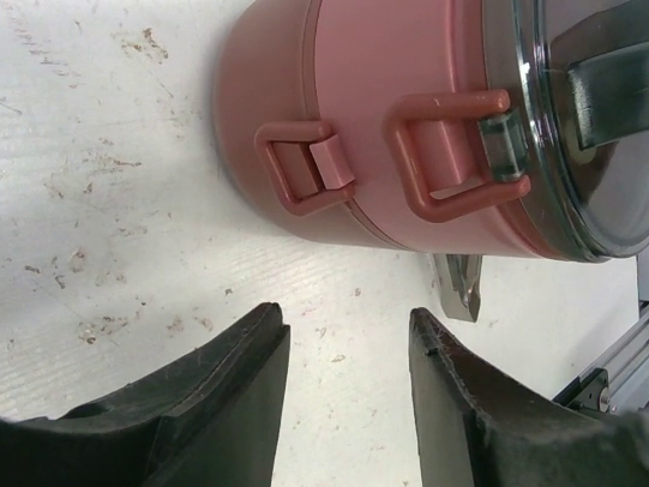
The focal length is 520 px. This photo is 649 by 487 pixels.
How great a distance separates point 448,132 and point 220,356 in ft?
0.296

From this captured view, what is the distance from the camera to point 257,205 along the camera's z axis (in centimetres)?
27.4

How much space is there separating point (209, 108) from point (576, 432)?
0.861ft

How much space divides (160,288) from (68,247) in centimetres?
4.5

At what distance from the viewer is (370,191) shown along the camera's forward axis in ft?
0.627

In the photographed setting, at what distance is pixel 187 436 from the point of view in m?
0.071

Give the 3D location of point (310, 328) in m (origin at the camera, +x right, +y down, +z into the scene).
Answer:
(-0.008, 0.052, 0.320)

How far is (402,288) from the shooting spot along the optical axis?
0.370 meters

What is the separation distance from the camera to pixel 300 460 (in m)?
0.319

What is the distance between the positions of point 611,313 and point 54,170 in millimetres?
607

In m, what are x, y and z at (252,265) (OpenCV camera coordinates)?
(-0.039, 0.012, 0.293)

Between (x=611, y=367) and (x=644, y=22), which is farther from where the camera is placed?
(x=611, y=367)

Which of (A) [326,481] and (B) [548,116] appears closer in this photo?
(B) [548,116]

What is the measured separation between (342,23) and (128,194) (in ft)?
0.432

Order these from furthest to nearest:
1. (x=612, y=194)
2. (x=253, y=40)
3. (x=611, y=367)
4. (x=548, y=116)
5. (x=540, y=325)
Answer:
(x=611, y=367), (x=540, y=325), (x=253, y=40), (x=612, y=194), (x=548, y=116)

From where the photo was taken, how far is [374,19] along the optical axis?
16.7 cm

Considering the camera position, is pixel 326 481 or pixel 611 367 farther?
pixel 611 367

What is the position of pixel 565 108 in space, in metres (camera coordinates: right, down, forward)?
(0.067, -0.037, 0.140)

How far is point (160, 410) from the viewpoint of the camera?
74 mm

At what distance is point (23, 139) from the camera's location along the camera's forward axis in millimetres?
224

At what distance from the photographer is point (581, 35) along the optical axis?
14.1 cm

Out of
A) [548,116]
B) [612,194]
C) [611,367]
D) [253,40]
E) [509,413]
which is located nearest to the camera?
[509,413]

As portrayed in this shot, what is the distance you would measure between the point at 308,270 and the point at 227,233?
0.059 m
